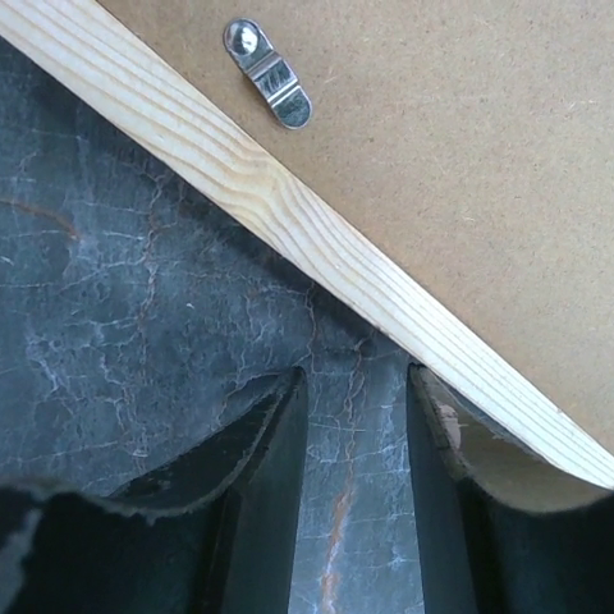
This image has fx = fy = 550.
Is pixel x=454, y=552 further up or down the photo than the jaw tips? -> Pixel x=454, y=552 is further down in the photo.
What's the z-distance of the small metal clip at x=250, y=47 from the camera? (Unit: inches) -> It's roughly 4.2 inches from the lens.
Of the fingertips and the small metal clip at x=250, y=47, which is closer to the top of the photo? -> The small metal clip at x=250, y=47 is nearer the top of the photo than the fingertips.
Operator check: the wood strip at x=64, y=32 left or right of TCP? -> From what I can see, left.
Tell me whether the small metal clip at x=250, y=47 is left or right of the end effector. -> Left!
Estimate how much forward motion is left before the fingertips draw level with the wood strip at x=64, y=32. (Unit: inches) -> The wood strip at x=64, y=32 is 0.5 inches ahead.
